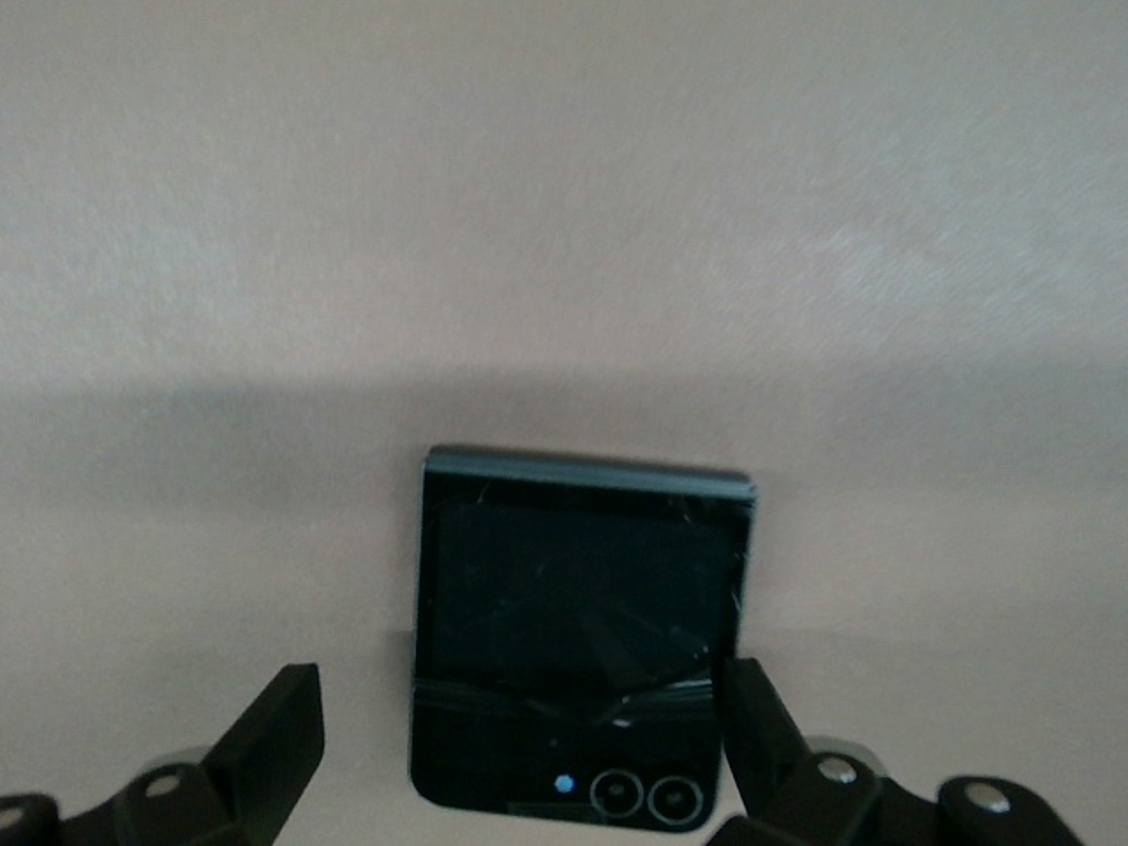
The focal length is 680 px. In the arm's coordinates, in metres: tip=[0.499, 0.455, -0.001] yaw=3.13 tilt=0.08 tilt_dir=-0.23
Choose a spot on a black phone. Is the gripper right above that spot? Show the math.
Black phone: pixel (582, 580)
Where the gripper would land: (523, 674)
Gap right in the picture ≈ 0.015 m
Gap up in the picture ≈ 0.027 m
Picture right, in the arm's axes = (cos(yaw), sin(yaw)) = (cos(3.13), sin(3.13)) = (-1.000, 0.012)
Picture up, in the arm's axes = (-sin(yaw), cos(yaw)) = (-0.012, -1.000)
Move = gap right * picture right + gap up * picture up = 0.015 * (-1.000, 0.012) + 0.027 * (-0.012, -1.000) = (-0.015, -0.027) m
Target = tip + move = (0.499, 0.455) + (-0.015, -0.027) = (0.484, 0.428) m
Distance to move = sqrt((-0.015)^2 + (-0.027)^2) = 0.031 m
Lined up (within 0.02 m)? 0.031 >= 0.02, so no
